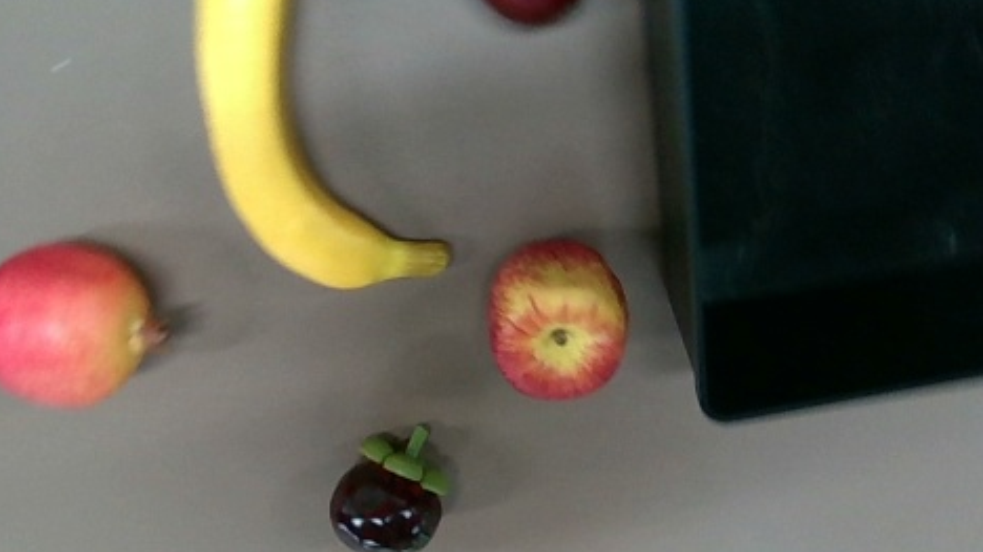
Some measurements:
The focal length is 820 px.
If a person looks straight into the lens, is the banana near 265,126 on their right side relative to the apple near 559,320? Yes
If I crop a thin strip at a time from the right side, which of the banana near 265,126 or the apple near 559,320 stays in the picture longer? The banana
